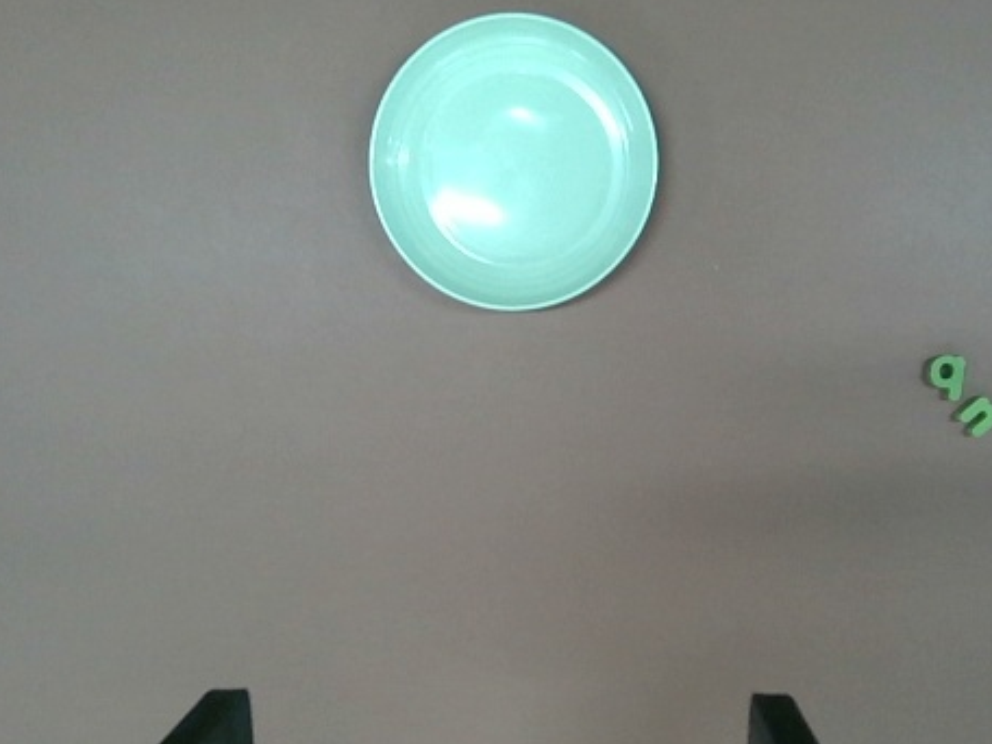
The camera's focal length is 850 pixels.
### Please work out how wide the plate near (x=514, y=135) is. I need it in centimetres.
19.9 centimetres

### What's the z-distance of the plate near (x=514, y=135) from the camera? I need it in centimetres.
59.9 centimetres

